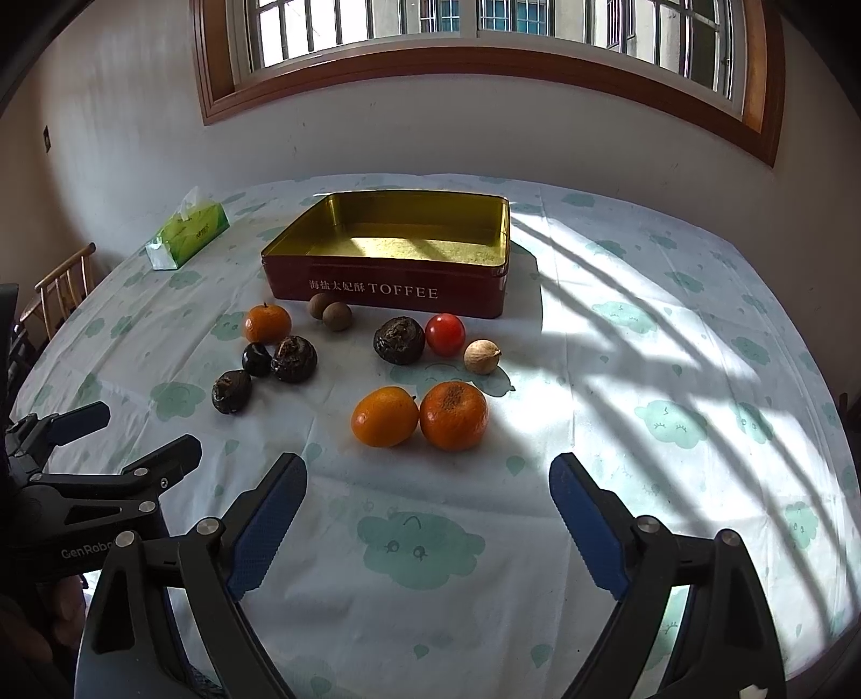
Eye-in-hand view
Which object lies further away from the lens, the red tomato at pixel (444, 331) or the orange at pixel (452, 413)?
That would be the red tomato.
What distance separates the green tissue box at pixel (192, 227) from the camera?
40.0 centimetres, roughly.
Before I pick it up, is the red tomato at pixel (444, 331) wider than 6 centimetres? True or false?
False.
check: width of the orange at pixel (452, 413) < 9 centimetres? True or false?
True.
